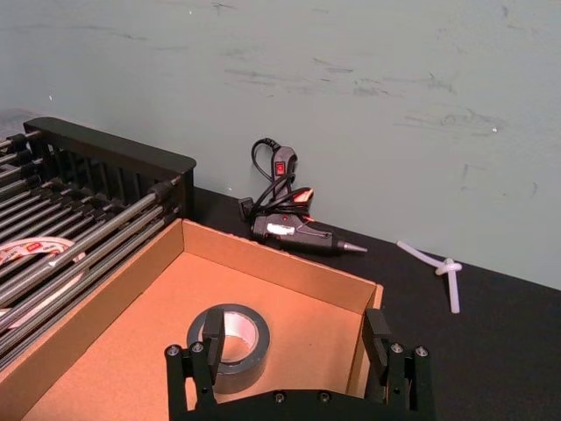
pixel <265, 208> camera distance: 0.36 m.
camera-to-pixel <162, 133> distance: 0.45 m.
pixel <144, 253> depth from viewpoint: 0.29 m.
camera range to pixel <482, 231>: 0.36 m.
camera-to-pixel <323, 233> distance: 0.36 m.
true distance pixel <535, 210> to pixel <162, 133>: 0.43 m.
